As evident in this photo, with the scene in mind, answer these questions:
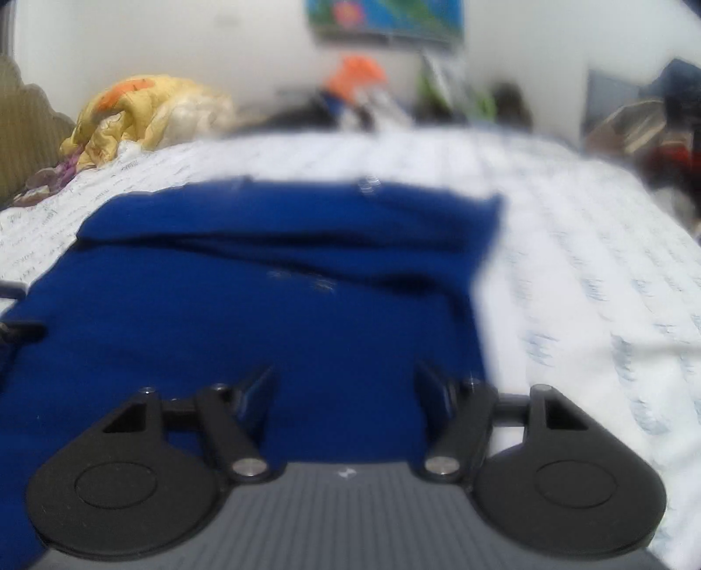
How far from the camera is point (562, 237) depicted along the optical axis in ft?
0.920

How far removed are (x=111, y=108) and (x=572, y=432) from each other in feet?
3.924

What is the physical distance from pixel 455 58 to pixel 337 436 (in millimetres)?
2617

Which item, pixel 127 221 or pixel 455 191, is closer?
pixel 127 221

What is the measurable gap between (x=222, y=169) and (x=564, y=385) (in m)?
0.541

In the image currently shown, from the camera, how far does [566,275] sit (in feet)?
0.748

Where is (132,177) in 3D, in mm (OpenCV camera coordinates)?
(-447, -241, 533)

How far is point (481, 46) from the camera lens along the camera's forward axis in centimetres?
190.6

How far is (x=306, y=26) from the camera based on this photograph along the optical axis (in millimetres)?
1639

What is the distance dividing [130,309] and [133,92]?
98.2 centimetres

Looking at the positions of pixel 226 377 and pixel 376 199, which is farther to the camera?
pixel 376 199

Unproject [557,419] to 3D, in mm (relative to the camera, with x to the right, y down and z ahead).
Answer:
(57, 34, 73)

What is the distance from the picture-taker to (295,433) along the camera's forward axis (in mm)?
139

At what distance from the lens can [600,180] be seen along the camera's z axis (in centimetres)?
45.6

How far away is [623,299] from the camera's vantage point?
0.657 feet

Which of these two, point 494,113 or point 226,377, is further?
point 494,113

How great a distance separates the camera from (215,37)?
1.522 metres
